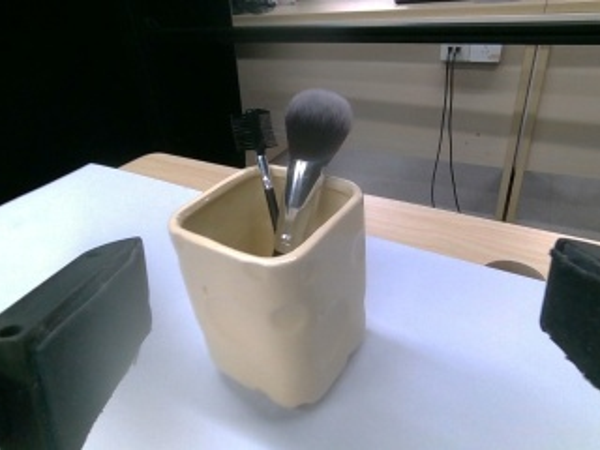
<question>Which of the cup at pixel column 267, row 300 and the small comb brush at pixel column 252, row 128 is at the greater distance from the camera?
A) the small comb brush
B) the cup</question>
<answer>A</answer>
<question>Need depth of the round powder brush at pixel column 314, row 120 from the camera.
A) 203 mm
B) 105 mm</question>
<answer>A</answer>
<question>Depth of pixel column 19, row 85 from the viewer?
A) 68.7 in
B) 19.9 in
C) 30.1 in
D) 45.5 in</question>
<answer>D</answer>
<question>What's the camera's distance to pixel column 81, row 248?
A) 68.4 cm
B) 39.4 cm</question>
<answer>B</answer>
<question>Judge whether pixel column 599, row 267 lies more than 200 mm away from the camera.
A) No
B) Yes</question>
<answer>A</answer>
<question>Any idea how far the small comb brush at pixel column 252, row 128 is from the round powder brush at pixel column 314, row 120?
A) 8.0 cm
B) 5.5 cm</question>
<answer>B</answer>
